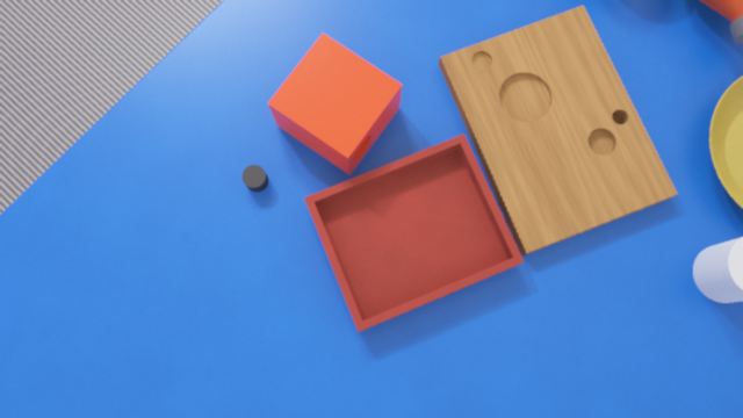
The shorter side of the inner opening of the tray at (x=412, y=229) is 9 cm.
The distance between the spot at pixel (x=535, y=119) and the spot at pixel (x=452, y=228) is 11 cm.
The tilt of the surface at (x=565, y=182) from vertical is 90°.
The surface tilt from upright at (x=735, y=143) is 90°.
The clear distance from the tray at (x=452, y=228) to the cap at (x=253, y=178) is 3 cm.
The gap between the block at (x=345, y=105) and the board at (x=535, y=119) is 4 cm.
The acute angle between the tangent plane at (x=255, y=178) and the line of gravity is 89°.
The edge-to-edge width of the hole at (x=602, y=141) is 2 cm.
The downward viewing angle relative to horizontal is 78°.
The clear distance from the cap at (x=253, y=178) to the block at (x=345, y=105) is 4 cm.
